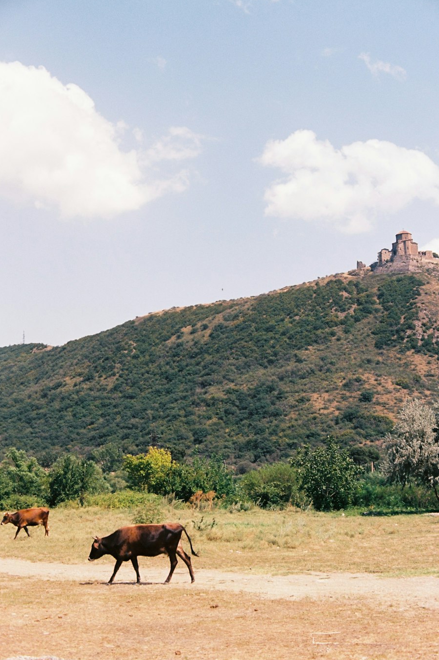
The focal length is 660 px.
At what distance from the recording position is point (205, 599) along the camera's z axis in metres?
11.9

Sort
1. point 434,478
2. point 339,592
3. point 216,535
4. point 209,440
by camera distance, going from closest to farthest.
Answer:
1. point 339,592
2. point 216,535
3. point 434,478
4. point 209,440

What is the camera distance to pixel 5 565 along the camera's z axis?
57.7 feet

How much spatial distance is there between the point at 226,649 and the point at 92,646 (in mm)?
1742

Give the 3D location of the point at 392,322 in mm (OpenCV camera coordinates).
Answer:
(20791, -918, 79550)

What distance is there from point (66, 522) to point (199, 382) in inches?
2030

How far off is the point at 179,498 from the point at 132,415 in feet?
129

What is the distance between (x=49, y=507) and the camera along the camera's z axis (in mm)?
37065

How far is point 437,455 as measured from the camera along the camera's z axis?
107 feet

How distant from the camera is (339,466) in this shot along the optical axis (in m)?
37.7

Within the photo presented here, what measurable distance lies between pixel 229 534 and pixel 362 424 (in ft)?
134

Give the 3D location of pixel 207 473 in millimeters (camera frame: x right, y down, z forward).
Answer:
(-668, 8333, 38521)

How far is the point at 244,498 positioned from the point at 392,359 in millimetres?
39303

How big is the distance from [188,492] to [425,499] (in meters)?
13.3

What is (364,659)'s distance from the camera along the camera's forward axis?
7.66m

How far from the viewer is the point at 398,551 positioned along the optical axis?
728 inches

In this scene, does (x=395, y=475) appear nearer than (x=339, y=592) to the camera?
No

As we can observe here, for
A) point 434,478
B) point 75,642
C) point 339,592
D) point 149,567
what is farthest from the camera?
point 434,478

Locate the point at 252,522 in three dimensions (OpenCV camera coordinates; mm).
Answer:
(1404, 8283, 28492)

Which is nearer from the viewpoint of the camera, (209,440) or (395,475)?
(395,475)

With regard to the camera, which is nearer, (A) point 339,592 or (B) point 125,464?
(A) point 339,592

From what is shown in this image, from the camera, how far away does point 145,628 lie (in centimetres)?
963

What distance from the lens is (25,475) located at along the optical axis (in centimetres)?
3866
